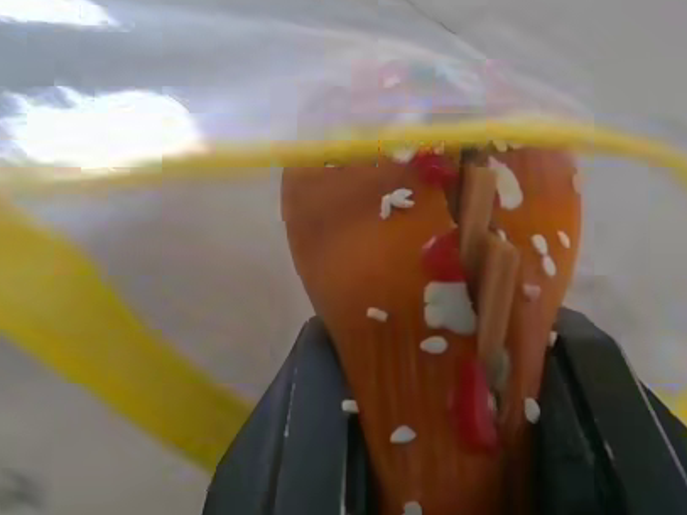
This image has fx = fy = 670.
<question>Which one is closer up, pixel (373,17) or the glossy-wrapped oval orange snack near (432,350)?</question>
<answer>Between the glossy-wrapped oval orange snack near (432,350) and pixel (373,17), the nearer to the camera turns out to be the glossy-wrapped oval orange snack near (432,350).</answer>
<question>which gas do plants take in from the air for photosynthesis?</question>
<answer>carbon dioxide</answer>
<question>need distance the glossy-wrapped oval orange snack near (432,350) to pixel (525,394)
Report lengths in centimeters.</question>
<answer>A straight line from the glossy-wrapped oval orange snack near (432,350) to pixel (525,394) would be 1.0 cm long.</answer>
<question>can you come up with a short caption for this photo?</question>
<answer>a dark gripper closes in on a shiny orange-brown item dotted with white flecks, near clear plastic with yellow edging.</answer>
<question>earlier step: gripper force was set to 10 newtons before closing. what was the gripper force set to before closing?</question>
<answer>it was set to 10 newtons.</answer>
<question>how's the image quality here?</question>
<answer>it's fairly soft and blurry, with a bright glare at the upper left.</answer>
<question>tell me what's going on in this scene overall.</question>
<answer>two dark gripper fingers are on either side of a glossy orange-brown item with white flecks and red bits on it. clear plastic with yellow strips stretches across the view, and the background is a plain pale grey.</answer>
